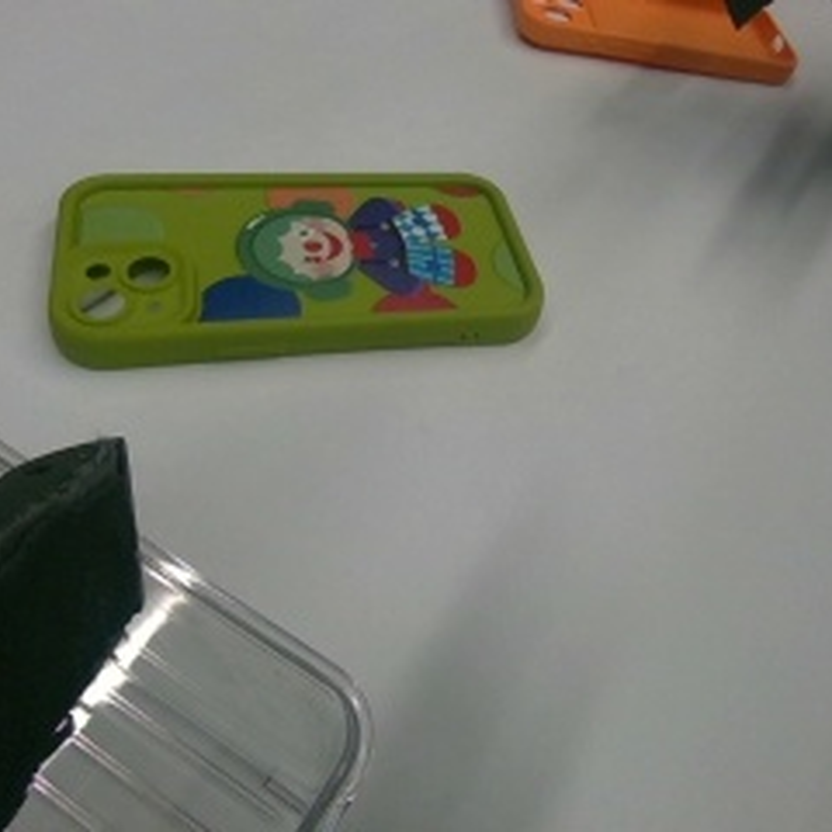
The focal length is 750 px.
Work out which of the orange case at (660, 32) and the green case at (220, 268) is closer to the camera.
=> The green case.
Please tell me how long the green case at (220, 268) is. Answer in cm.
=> Approx. 15 cm.
